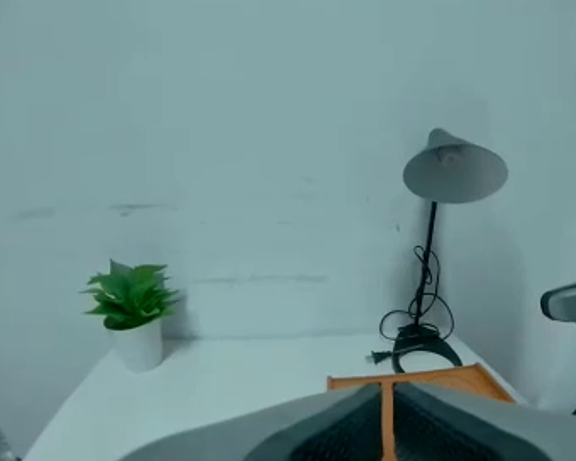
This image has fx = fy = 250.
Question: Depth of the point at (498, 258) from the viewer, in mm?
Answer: ~522 millimeters

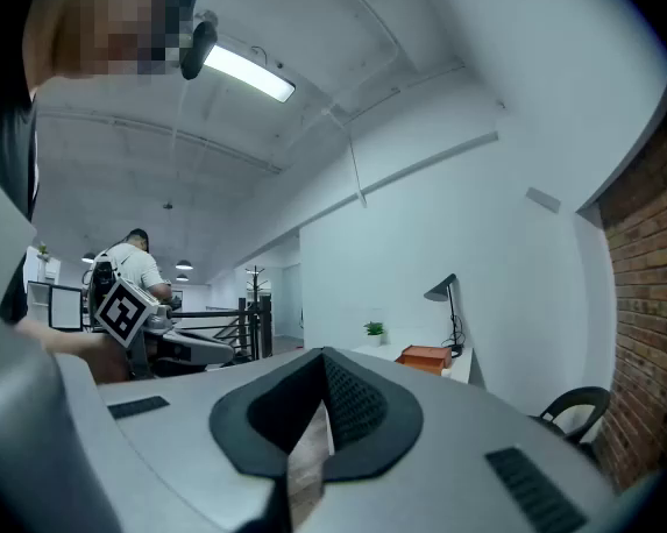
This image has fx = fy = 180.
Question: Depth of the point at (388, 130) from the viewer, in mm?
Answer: ~1401 millimeters

